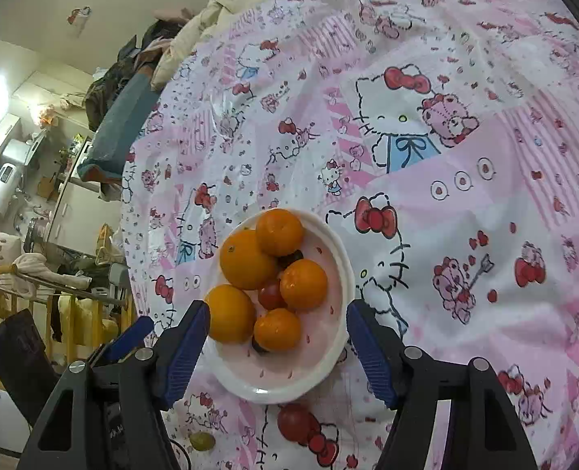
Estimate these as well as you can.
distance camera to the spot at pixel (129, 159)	0.465 metres
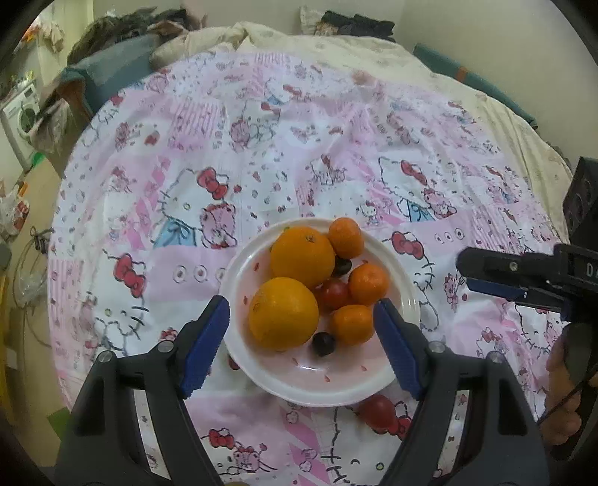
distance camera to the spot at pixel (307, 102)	0.419 metres
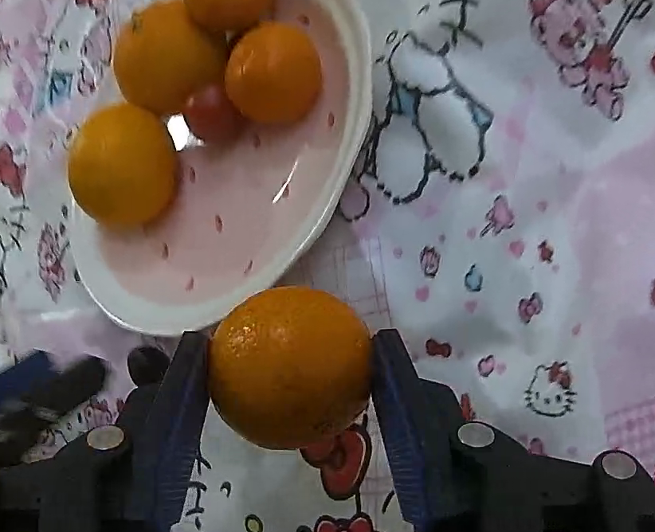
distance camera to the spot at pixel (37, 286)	0.296 metres
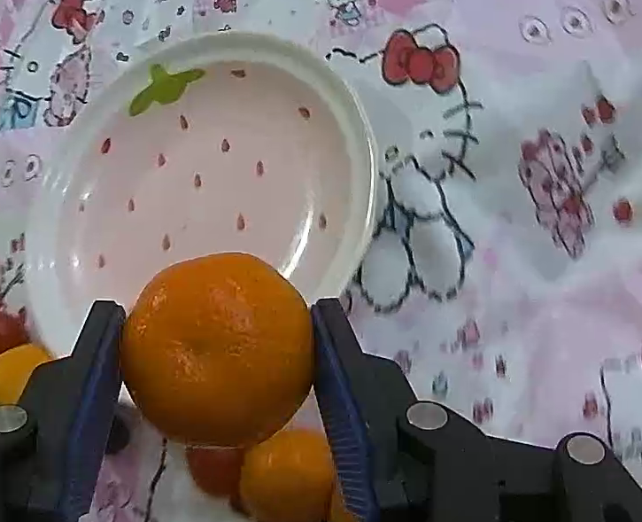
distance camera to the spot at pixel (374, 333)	0.228 metres
